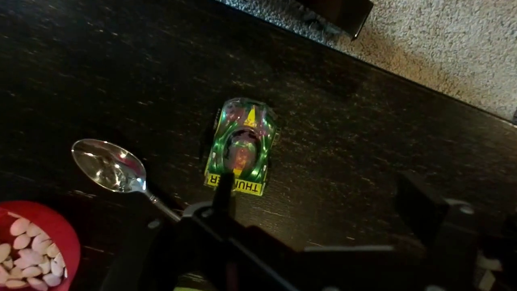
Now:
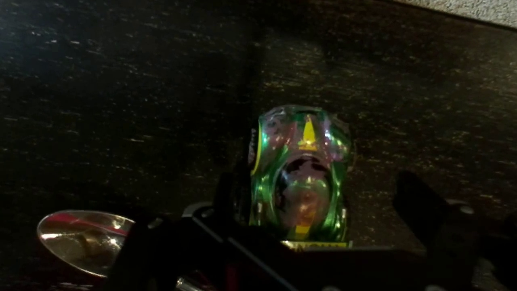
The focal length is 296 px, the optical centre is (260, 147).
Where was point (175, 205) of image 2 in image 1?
[161, 151]
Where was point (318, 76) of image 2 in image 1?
[267, 83]
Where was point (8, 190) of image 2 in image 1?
[52, 122]
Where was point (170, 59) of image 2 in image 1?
[174, 55]
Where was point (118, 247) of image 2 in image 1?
[121, 172]
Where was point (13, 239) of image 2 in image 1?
[49, 155]
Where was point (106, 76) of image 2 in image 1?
[130, 58]
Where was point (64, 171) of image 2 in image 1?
[91, 115]
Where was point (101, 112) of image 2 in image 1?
[123, 81]
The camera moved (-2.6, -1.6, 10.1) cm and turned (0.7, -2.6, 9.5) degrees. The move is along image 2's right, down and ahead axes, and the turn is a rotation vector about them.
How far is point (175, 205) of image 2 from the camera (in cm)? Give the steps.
Same point in image 1: (161, 151)
Lens distortion: small
Corrected for the turn = (161, 151) rotated by (-0.7, 2.6, -9.5) degrees = (178, 169)
Disparity in y = 169 - 205 = -36 px
Pixels from centre = 169 - 147 = 22 px
Depth = (focal length · move down - pixels from centre · move ahead) / disparity = (296 · (-1.6) - 22 · 10.1) / (-36) = (-473.6 - 222.2) / (-36) = -695.8 / (-36) = 19.3 cm
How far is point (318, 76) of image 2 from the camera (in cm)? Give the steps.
Same point in image 1: (267, 83)
Lens distortion: small
Corrected for the turn = (267, 83) rotated by (-0.7, 2.6, -9.5) degrees = (270, 85)
Disparity in x = 270 - 318 = -48 px
Pixels from centre = 270 - 260 = 10 px
Depth = (focal length · move right - pixels from centre · move ahead) / disparity = (296 · (-2.6) - 10 · 10.1) / (-48) = (-769.6 - 101) / (-48) = -870.6 / (-48) = 18.1 cm
